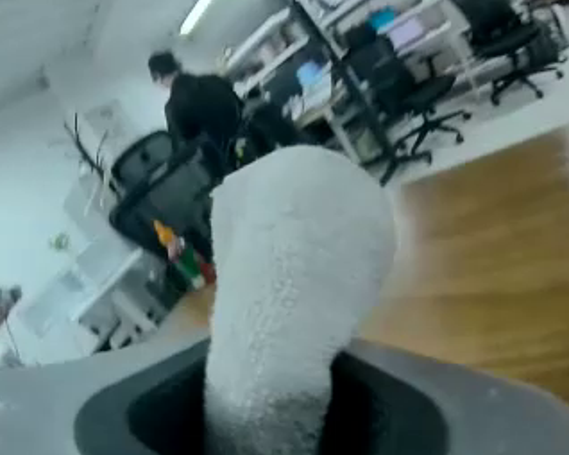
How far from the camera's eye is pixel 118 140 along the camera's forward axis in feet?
8.107

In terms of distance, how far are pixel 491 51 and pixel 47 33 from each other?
3898mm

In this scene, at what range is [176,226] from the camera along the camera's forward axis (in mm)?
1002

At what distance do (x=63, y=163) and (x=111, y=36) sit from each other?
170.6cm

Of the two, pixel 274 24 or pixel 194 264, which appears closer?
pixel 194 264

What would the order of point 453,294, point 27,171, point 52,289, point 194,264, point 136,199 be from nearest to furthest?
point 453,294 < point 194,264 < point 136,199 < point 52,289 < point 27,171

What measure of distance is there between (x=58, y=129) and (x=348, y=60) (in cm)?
293.2

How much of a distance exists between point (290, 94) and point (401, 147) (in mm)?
1389

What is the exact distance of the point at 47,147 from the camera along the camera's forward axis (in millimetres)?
2058

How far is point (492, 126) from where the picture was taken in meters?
1.649

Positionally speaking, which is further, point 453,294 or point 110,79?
point 110,79

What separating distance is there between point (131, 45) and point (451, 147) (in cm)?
385.1

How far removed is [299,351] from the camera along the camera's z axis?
0.078 meters

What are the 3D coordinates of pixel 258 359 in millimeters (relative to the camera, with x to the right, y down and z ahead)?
(-7, 39, 76)

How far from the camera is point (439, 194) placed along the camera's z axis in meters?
0.367

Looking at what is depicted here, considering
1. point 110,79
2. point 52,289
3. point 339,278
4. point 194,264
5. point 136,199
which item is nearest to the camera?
point 339,278

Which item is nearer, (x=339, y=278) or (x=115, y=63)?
(x=339, y=278)

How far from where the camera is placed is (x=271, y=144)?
2.120 m

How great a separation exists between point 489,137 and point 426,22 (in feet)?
9.179

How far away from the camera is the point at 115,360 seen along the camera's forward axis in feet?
0.271

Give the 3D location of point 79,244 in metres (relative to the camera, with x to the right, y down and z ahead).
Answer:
(-1.897, 0.203, 2.151)

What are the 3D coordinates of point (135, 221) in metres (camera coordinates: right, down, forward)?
(-0.545, -0.014, 0.910)

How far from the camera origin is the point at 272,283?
7.6 centimetres
